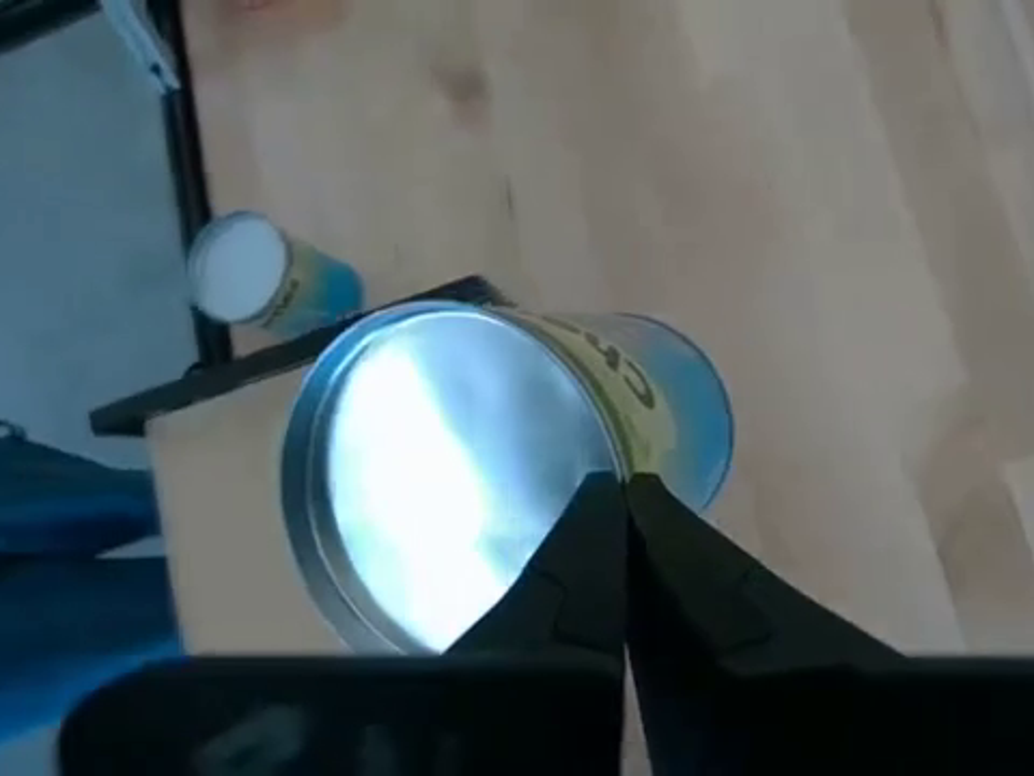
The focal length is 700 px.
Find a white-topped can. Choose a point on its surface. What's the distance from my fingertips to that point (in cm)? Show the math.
Where the fingertips would meet: at (606, 505), depth ≈ 10.9 cm
White-topped can: at (268, 281), depth ≈ 41.0 cm
Forward = object depth − fingertip depth = 41.0 − 10.9 = 30.1 cm
Right of the fingertips ≈ -17.0 cm
Down from the fingertips ≈ -8.0 cm
Straight-line distance = √(forward² + right² + down²) = √(30.1² + (-17.0)² + (-8.0)²) = 35.5 cm
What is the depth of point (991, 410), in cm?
40.1
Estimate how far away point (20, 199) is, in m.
1.572
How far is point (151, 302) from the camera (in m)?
1.461
